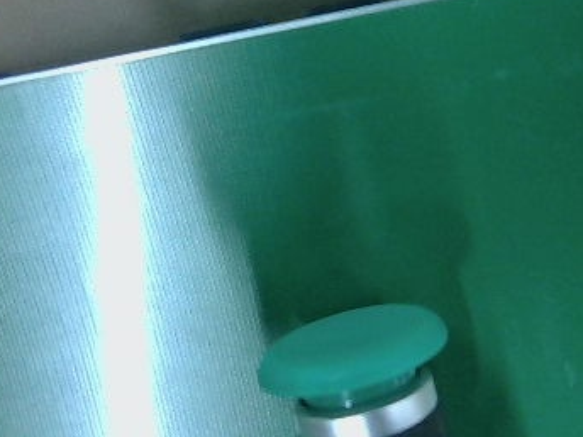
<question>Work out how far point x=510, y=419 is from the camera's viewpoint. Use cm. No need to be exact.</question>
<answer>Roughly 17 centimeters</answer>
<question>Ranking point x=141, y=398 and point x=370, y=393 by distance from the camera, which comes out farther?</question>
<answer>Point x=141, y=398</answer>
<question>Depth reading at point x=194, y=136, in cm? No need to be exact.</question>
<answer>Roughly 17 centimeters</answer>
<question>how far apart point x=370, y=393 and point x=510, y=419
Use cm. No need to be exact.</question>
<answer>Roughly 4 centimeters</answer>
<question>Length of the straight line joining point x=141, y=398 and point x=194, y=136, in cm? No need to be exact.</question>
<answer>Roughly 6 centimeters</answer>
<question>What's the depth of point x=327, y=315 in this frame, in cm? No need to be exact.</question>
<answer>Roughly 17 centimeters</answer>
